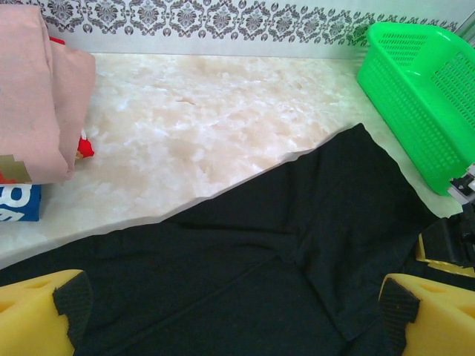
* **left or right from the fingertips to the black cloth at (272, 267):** right
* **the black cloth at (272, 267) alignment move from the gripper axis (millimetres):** right by 46, down by 178
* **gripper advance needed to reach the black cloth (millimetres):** 203
